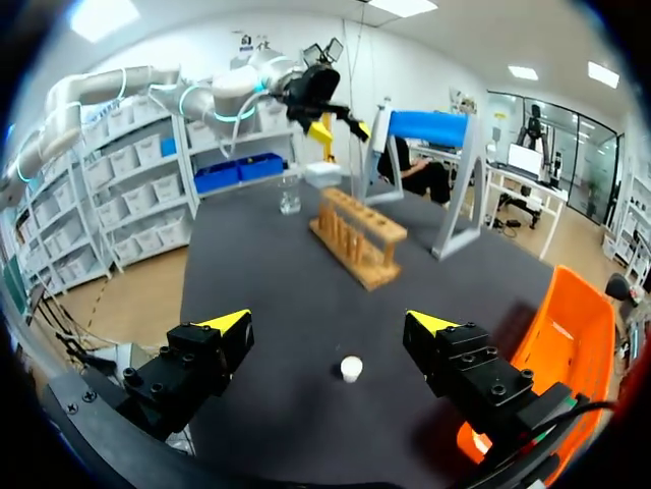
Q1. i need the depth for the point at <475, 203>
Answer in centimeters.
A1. 38.2 cm or so.

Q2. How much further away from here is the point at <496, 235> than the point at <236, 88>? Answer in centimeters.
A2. Close to 8.0 cm.

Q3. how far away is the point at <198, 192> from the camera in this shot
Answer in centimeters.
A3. I'd say 164.9 cm.

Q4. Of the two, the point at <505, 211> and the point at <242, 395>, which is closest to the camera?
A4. The point at <242, 395> sits closer.

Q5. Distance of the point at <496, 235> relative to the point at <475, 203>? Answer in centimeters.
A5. Somewhere around 12.9 cm.

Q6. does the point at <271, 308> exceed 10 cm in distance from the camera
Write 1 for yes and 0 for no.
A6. 1

